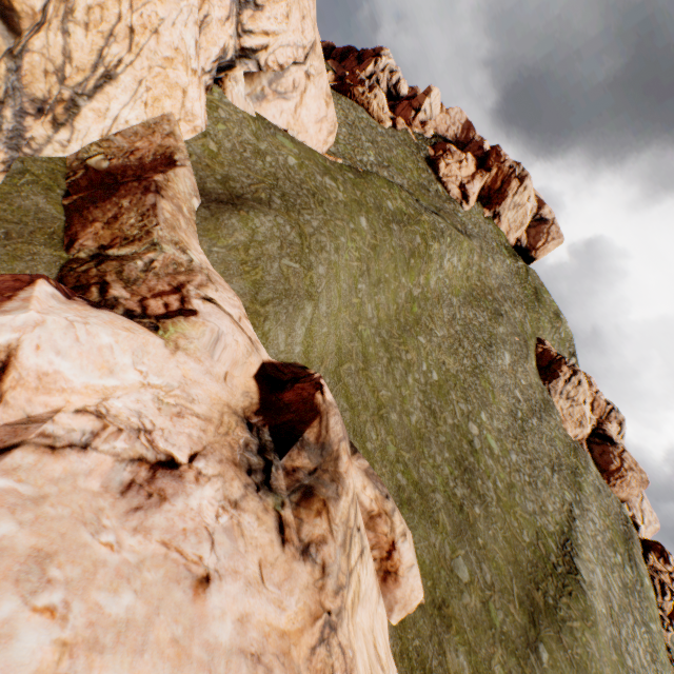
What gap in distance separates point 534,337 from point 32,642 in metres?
67.0

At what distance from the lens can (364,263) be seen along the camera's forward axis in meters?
25.7

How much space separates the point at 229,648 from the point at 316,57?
3321cm

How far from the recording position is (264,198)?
64.0ft

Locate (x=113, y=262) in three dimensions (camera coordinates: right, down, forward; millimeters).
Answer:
(-7751, -2571, 11672)

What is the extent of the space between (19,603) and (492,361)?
137 ft

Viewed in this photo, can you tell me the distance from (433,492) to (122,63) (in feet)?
86.3

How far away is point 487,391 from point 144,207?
112ft

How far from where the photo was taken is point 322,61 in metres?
26.8

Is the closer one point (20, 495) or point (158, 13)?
point (20, 495)

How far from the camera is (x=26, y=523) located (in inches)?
197

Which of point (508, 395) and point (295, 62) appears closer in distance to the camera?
point (295, 62)

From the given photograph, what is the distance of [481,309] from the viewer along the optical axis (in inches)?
1812

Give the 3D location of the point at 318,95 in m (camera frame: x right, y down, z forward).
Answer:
(-1.52, -19.97, 27.84)

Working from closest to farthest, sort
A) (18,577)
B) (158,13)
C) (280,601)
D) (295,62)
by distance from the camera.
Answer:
(18,577) < (280,601) < (158,13) < (295,62)

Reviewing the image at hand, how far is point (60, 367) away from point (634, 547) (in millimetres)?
57286

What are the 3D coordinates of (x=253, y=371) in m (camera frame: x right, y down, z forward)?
(-3.49, 1.43, 14.05)

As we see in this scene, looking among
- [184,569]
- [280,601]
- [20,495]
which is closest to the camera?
[20,495]

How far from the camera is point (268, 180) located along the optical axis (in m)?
20.9

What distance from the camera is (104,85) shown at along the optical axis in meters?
13.2

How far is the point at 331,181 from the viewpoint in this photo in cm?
2606

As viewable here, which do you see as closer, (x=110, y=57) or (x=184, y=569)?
(x=184, y=569)

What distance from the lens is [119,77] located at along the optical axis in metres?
13.5
